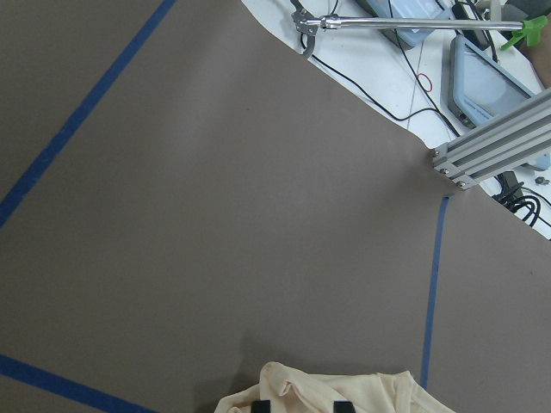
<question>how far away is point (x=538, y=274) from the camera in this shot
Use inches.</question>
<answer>Roughly 22.5 in from the viewpoint.</answer>
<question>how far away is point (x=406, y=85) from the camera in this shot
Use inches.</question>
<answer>Roughly 29.7 in from the viewpoint.</answer>
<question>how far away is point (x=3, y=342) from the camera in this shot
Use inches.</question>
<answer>Roughly 9.7 in from the viewpoint.</answer>
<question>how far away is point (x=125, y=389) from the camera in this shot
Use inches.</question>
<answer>Roughly 10.7 in from the viewpoint.</answer>
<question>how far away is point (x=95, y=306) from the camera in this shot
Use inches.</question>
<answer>Roughly 11.0 in from the viewpoint.</answer>
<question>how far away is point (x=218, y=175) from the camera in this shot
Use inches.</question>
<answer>Roughly 14.3 in from the viewpoint.</answer>
